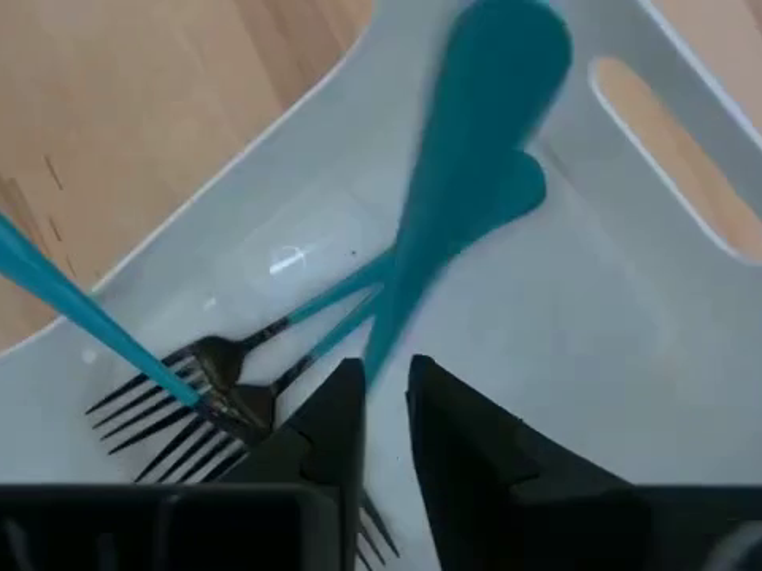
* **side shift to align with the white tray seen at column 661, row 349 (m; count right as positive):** 0.10
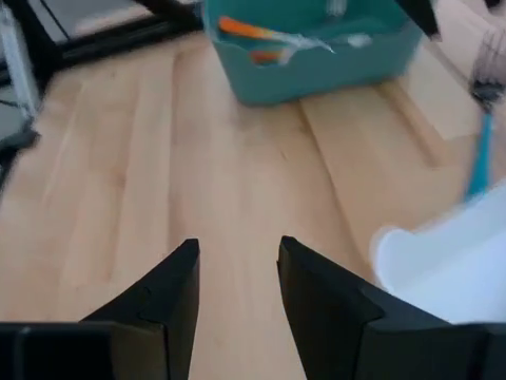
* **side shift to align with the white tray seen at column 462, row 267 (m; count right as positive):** 0.14
